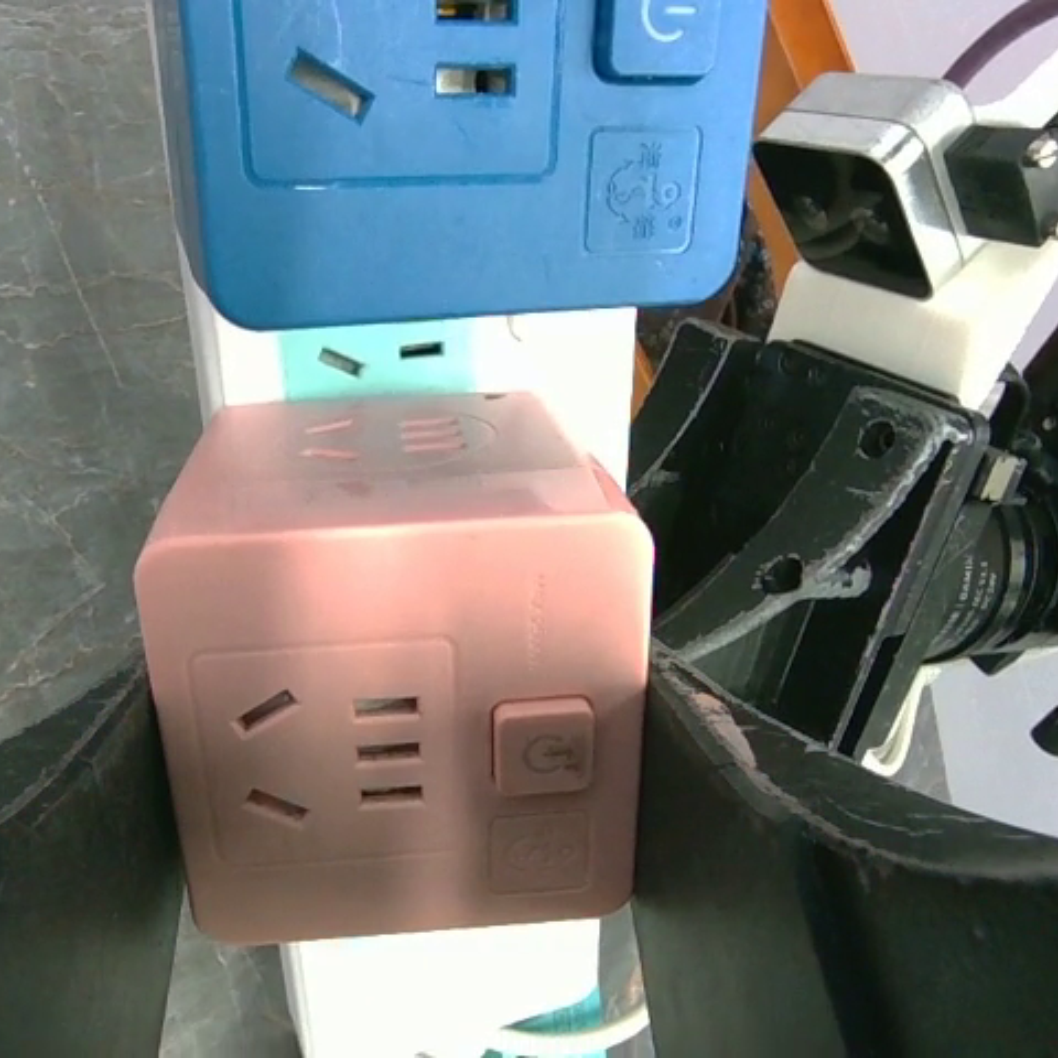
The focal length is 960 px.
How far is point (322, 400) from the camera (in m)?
0.150
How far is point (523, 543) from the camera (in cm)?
10.7
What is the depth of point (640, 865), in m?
0.127
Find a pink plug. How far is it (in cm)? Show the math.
Location: (395, 567)
Opposite edges: (149, 682), (646, 644)
Apparent span = sqrt((646 - 149)**2 + (682 - 644)**2) = 498 px
Physical span ~ 5.7 cm
Distance from the camera = focal length * physical span / apparent span = 960 * 5.7 / 498 = 11.0 cm
